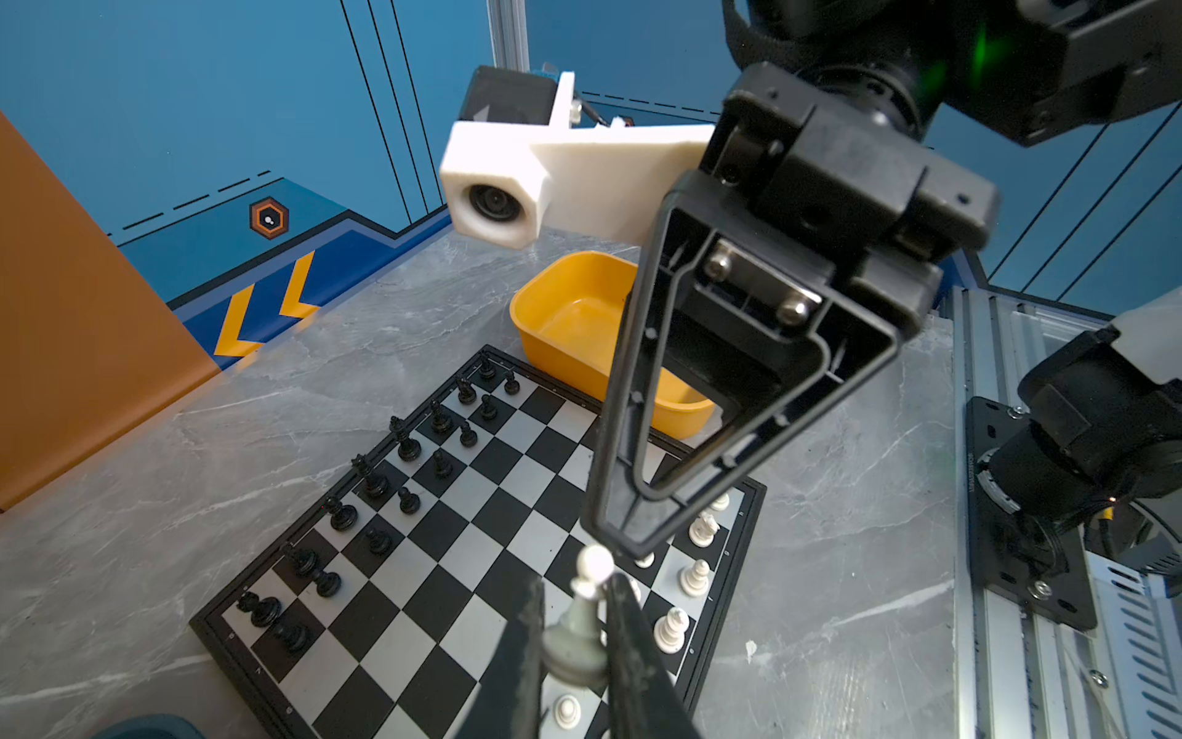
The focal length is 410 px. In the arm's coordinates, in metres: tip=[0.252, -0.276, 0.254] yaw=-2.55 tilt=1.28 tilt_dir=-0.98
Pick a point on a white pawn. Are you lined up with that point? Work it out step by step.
White pawn: at (576, 633)
Spot straight below the gripper: (572, 601)
Error right in the image ≈ 0.001 m
Error up in the image ≈ -0.008 m
Image right, in the arm's axes = (cos(yaw), sin(yaw)) = (cos(-2.55), sin(-2.55)) = (-0.830, -0.558)
Image up, in the arm's axes = (-sin(yaw), cos(yaw)) = (0.558, -0.830)
Move = error right × image right + error up × image up = 0.001 × (-0.830, -0.558) + (-0.008) × (0.558, -0.830) = (-0.005, 0.006) m
New position = tip + move = (0.252, -0.276) + (-0.005, 0.006) = (0.247, -0.270) m
Distance to move = √((-0.005)² + 0.006²) = 0.008 m
Lined up (within 0.02 m)? 0.008 < 0.02, so yes
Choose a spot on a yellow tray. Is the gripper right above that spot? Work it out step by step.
Yellow tray: at (576, 321)
Spot straight below the gripper: (572, 601)
Error right in the image ≈ 0.003 m
Error up in the image ≈ 0.381 m
Image right, in the arm's axes = (cos(yaw), sin(yaw)) = (cos(-2.55), sin(-2.55)) = (-0.830, -0.558)
Image up, in the arm's axes = (-sin(yaw), cos(yaw)) = (0.558, -0.830)
Move = error right × image right + error up × image up = 0.003 × (-0.830, -0.558) + 0.381 × (0.558, -0.830) = (0.210, -0.318) m
New position = tip + move = (0.252, -0.276) + (0.210, -0.318) = (0.462, -0.594) m
Distance to move = √(0.210² + (-0.318)²) = 0.381 m
Lined up (within 0.02 m)? 0.381 ≥ 0.02, so no
